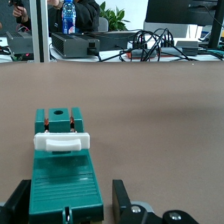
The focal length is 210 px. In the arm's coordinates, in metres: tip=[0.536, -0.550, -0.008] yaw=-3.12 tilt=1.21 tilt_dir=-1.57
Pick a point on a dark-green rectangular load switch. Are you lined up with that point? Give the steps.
Dark-green rectangular load switch: at (63, 181)
Spot straight below the gripper: (73, 189)
Gap right in the image ≈ -0.004 m
Gap up in the image ≈ -0.023 m (measured in the arm's xy plane; from this camera angle, the point appears above the landing spot)
Image right, in the arm's axes = (cos(yaw), sin(yaw)) = (cos(-3.12), sin(-3.12)) = (-1.000, -0.022)
Image up, in the arm's axes = (-sin(yaw), cos(yaw)) = (0.022, -1.000)
Move = gap right * image right + gap up * image up = -0.004 * (-1.000, -0.022) + (-0.023) * (0.022, -1.000) = (0.003, 0.023) m
Goal = tip + move = (0.536, -0.550) + (0.003, 0.023) = (0.539, -0.527) m
Distance to move = sqrt(0.003^2 + 0.023^2) = 0.023 m
Lined up (within 0.02 m)? 0.023 >= 0.02, so no
